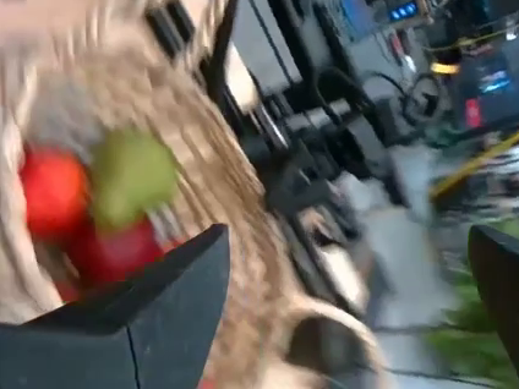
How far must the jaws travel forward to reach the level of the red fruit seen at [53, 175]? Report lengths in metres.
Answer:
About 0.20 m, forward only.
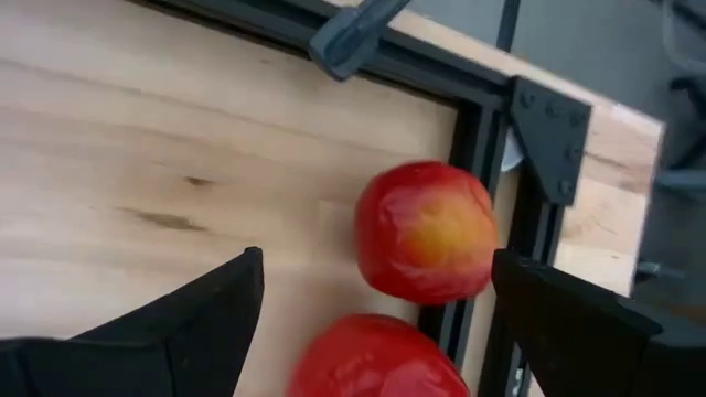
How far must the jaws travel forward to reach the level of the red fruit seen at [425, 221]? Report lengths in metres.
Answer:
About 0.03 m, forward only.
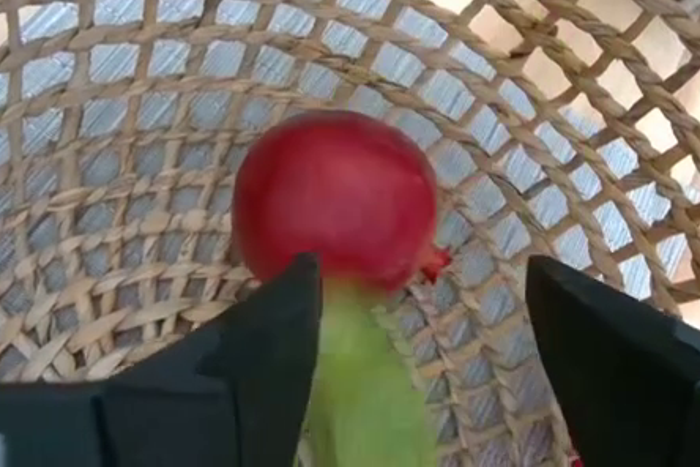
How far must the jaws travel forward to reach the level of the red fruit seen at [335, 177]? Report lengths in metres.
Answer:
About 0.07 m, forward only.
